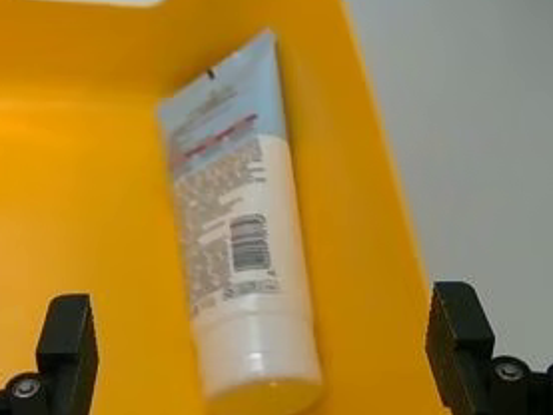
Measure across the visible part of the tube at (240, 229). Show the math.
Physical size: about 5.4 cm
Edges: (179, 238), (297, 221)
Size in the image = sqrt((297 - 179)^2 + (238 - 221)^2) = 119 px
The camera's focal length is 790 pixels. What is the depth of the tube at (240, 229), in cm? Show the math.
Depth = focal length * physical size / size in the image = 790 * 5.4 / 119 = 35.8 cm
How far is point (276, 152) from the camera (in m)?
0.350
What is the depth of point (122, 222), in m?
0.372
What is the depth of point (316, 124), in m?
0.331
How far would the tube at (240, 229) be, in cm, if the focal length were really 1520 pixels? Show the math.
Depth = focal length * physical size / size in the image = 1520 * 5.4 / 119 = 69.0 cm
